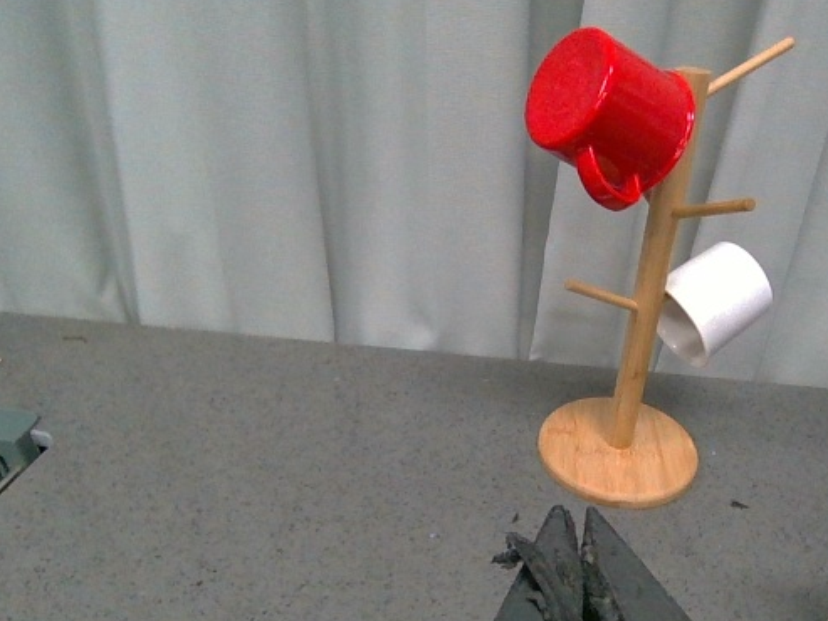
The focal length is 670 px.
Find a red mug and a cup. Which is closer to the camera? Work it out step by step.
Red mug: pixel (613, 113), depth: about 35.0 cm
Cup: pixel (717, 292), depth: about 47.2 cm
Depths: 35.0 < 47.2
Answer: red mug
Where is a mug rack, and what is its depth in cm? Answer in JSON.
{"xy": [613, 448], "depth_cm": 55.1}
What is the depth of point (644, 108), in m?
0.36
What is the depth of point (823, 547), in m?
0.49
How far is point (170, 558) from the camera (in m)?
0.44
